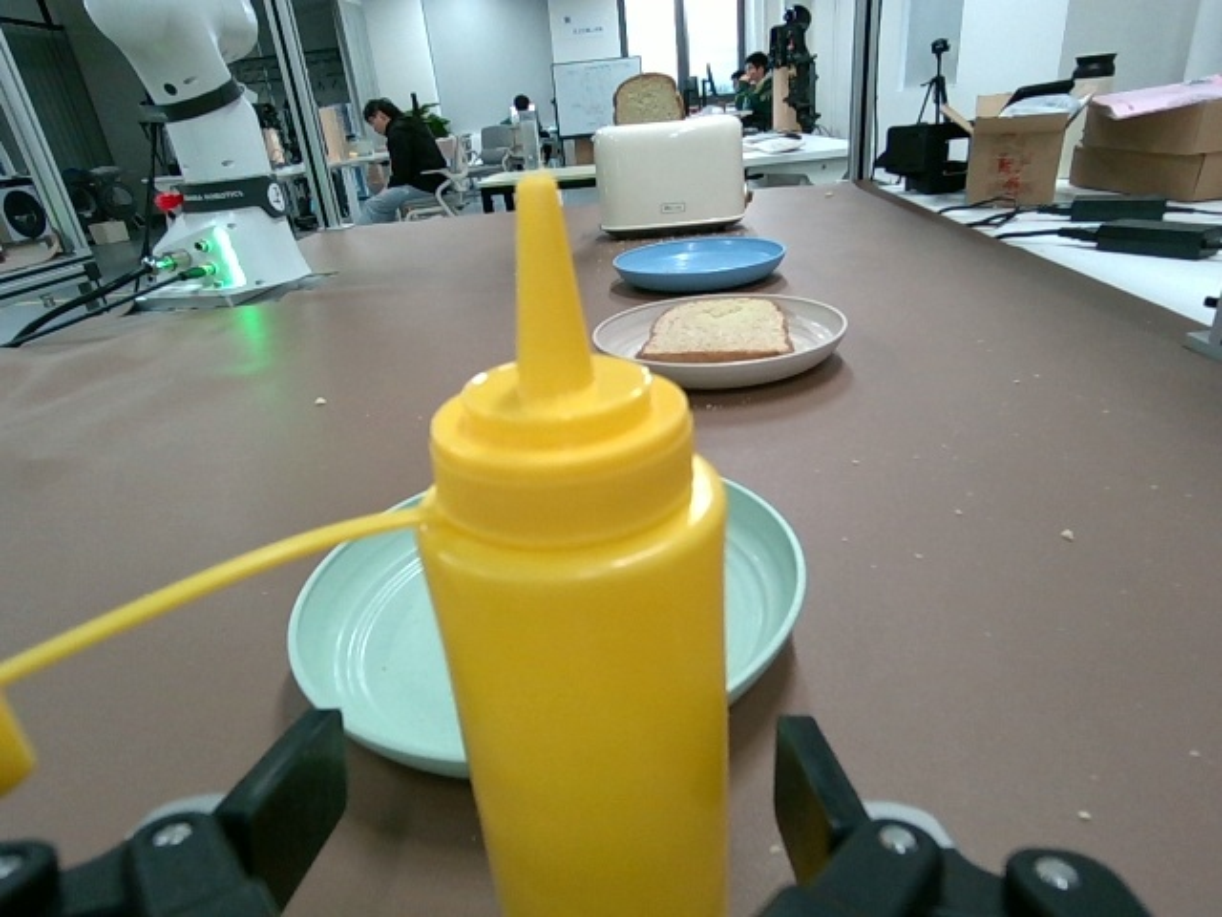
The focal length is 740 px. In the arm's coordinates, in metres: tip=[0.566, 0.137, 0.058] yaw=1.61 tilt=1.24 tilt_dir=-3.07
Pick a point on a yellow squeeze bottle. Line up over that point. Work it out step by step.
Yellow squeeze bottle: pixel (575, 514)
Spot straight below the gripper: (599, 913)
Offset right in the image ≈ 0.013 m (measured parallel to the ground, though from here the point appears left of the landing spot)
Offset up in the image ≈ -0.042 m (measured parallel to the ground, though from here the point appears above the landing spot)
Image right, in the arm's axes = (cos(yaw), sin(yaw)) = (cos(1.61), sin(1.61)) = (-0.039, 0.999)
Image up, in the arm's axes = (-sin(yaw), cos(yaw)) = (-0.999, -0.039)
Move = offset right · image right + offset up · image up = 0.013 · (-0.039, 0.999) + (-0.042) · (-0.999, -0.039) = (0.041, 0.015) m
Goal = tip + move = (0.566, 0.137) + (0.041, 0.015) = (0.607, 0.152) m
Length of the move = √(0.041² + 0.015²) = 0.044 m
Already lined up (within 0.02 m)? 0.044 ≥ 0.02, so no
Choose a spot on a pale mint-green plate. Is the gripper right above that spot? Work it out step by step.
Pale mint-green plate: pixel (367, 658)
Spot straight below the gripper: (599, 913)
Offset right in the image ≈ -0.089 m
Offset up in the image ≈ 0.100 m
Image right, in the arm's axes = (cos(yaw), sin(yaw)) = (cos(1.61), sin(1.61)) = (-0.039, 0.999)
Image up, in the arm's axes = (-sin(yaw), cos(yaw)) = (-0.999, -0.039)
Move = offset right · image right + offset up · image up = -0.089 · (-0.039, 0.999) + 0.100 · (-0.999, -0.039) = (-0.096, -0.093) m
Goal = tip + move = (0.566, 0.137) + (-0.096, -0.093) = (0.470, 0.044) m
Length of the move = √((-0.096)² + (-0.093)²) = 0.134 m
Lined up (within 0.02 m)? 0.134 ≥ 0.02, so no
